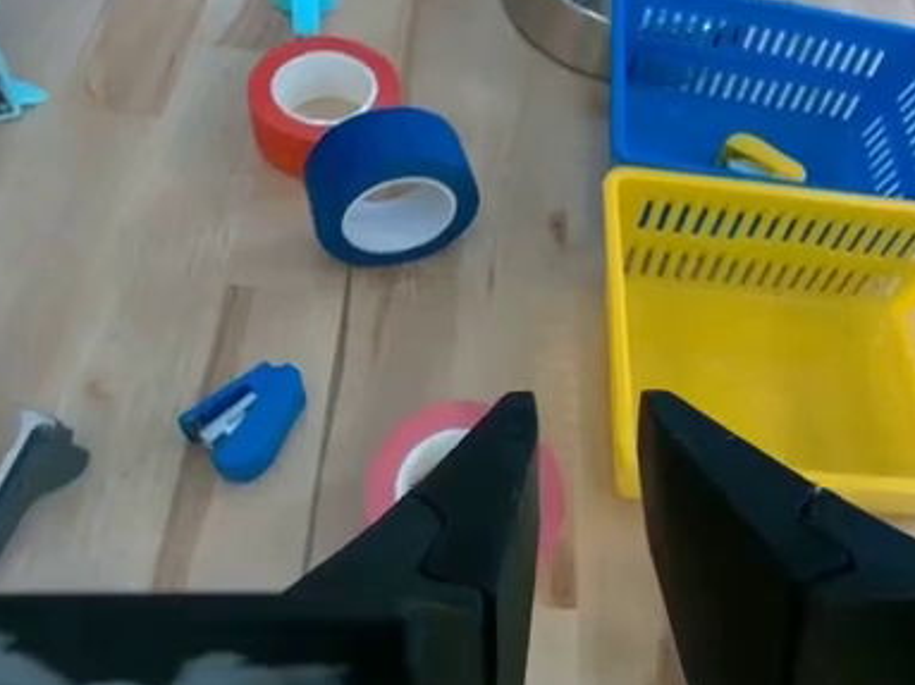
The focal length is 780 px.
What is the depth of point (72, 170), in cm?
30.7
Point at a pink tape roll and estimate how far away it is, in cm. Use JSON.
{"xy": [435, 426], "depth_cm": 24.9}
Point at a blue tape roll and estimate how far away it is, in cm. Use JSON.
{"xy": [395, 196], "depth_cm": 28.8}
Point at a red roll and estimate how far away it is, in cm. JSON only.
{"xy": [321, 68], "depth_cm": 33.1}
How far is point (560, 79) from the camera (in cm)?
38.3
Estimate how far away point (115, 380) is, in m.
0.26
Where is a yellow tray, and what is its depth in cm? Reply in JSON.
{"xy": [818, 309], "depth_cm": 32.8}
